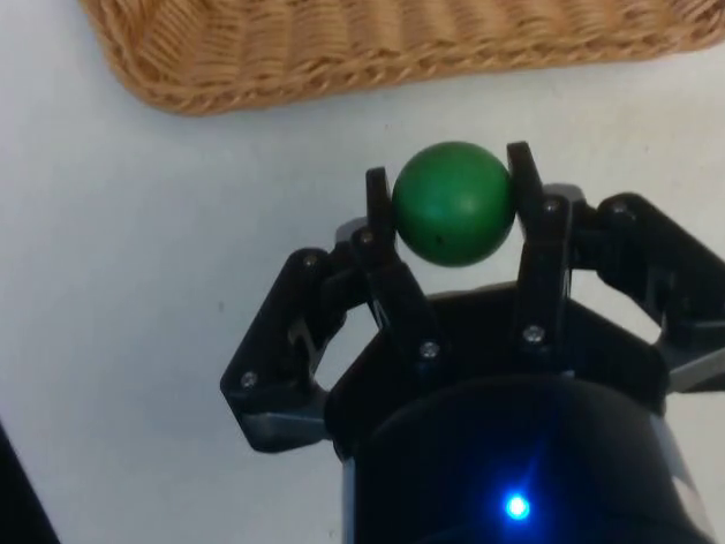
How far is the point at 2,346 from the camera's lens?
48.9 cm

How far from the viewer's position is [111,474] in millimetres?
545

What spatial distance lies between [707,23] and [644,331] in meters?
0.21

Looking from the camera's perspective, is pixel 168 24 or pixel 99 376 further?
pixel 99 376

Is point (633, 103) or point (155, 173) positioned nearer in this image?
point (633, 103)

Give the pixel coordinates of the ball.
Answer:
[452, 205]

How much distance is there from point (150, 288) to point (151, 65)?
0.563ft

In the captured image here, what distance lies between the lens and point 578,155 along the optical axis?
1.328ft

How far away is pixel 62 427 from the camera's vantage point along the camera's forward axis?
1.717 ft

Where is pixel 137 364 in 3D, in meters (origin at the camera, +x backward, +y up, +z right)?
(-0.492, -0.065, -0.157)

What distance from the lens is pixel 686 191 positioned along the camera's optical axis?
1.353 feet

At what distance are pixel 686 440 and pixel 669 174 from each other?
0.685 feet

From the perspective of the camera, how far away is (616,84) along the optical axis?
38.5cm

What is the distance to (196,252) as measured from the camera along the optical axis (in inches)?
17.61

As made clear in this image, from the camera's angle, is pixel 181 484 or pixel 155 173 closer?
pixel 155 173

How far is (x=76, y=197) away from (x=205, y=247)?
0.267 feet

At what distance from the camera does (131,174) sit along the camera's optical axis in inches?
16.66

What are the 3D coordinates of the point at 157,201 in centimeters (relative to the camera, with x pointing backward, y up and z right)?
(-43.1, 4.3, -12.5)
